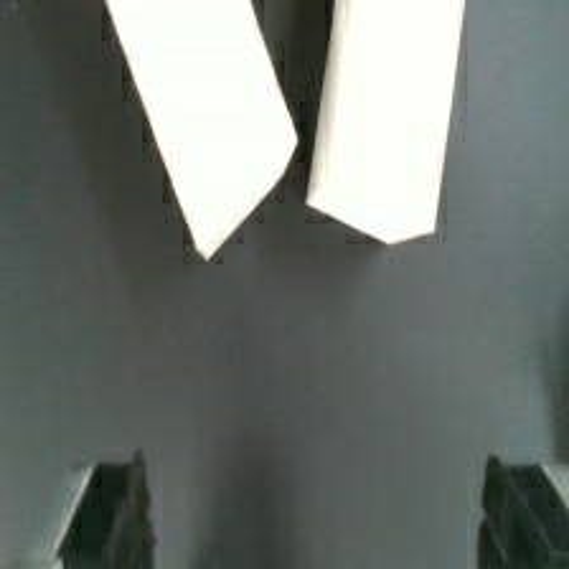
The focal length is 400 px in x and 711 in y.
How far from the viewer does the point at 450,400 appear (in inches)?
5.48

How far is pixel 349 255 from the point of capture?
13.5cm

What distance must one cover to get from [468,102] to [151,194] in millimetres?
109

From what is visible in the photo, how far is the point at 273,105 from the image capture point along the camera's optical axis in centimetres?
10.0

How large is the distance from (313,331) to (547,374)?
0.281 feet

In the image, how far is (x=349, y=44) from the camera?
0.106 metres

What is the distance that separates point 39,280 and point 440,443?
133mm

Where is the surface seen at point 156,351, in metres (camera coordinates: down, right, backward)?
(0.013, -0.042, -0.126)

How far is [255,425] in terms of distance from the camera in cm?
13.0

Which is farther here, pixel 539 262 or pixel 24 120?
pixel 539 262

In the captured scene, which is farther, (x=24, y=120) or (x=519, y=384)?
(x=519, y=384)

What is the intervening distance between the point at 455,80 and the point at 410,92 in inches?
1.68

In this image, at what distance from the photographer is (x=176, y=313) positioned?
12.7cm

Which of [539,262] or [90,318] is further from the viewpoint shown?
[539,262]

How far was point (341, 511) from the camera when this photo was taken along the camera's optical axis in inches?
5.26

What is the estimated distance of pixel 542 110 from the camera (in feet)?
0.474

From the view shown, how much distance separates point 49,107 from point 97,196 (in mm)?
21

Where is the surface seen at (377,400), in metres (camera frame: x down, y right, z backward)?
(0.023, 0.030, -0.136)

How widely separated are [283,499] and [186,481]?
0.031 meters

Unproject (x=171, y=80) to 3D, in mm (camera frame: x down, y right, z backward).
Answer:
(-27, -28, -98)

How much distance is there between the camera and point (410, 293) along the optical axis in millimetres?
137
